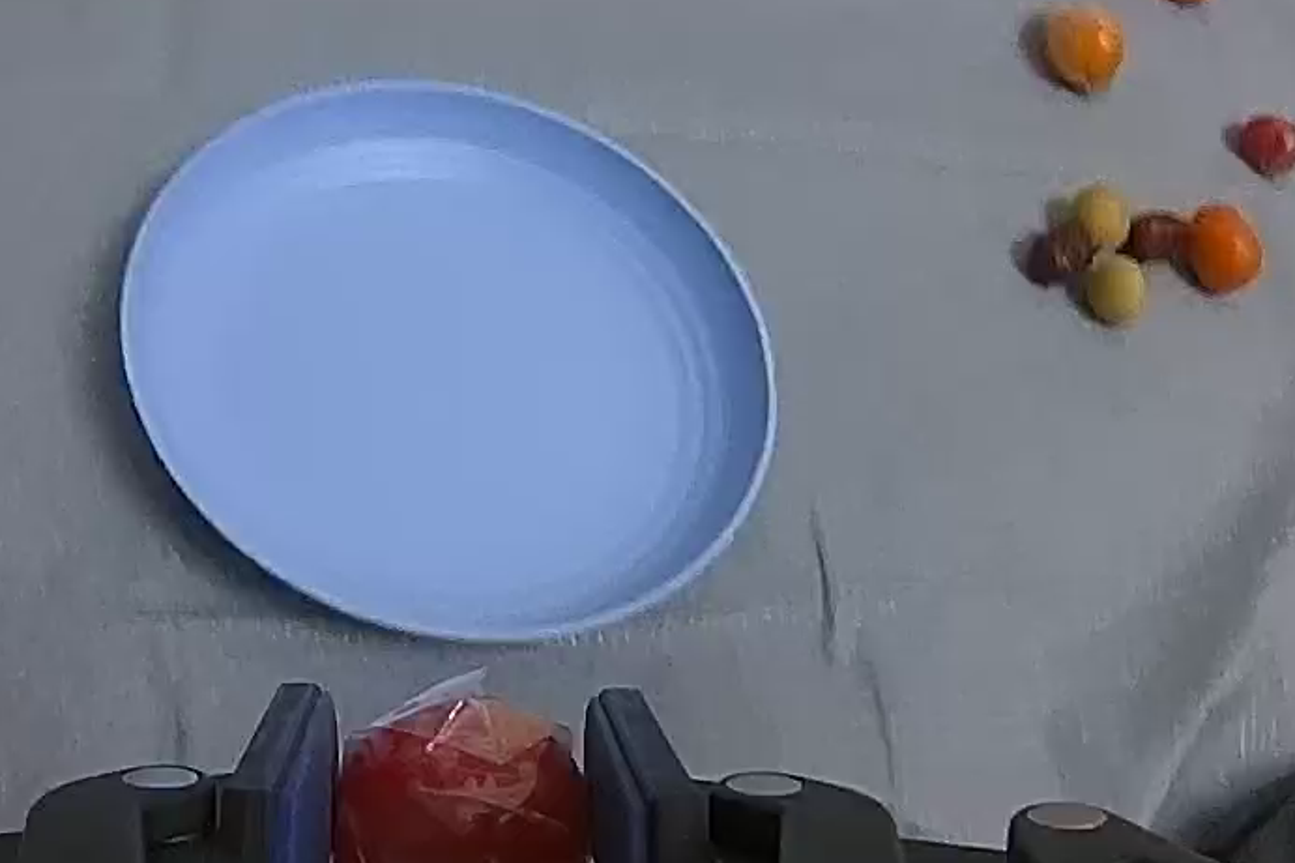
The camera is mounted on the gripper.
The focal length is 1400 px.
The blue plate seen at column 440, row 354 is approximately 19.9 cm in width.
The depth of the red fruit seen at column 463, row 811 is 13.8 cm.
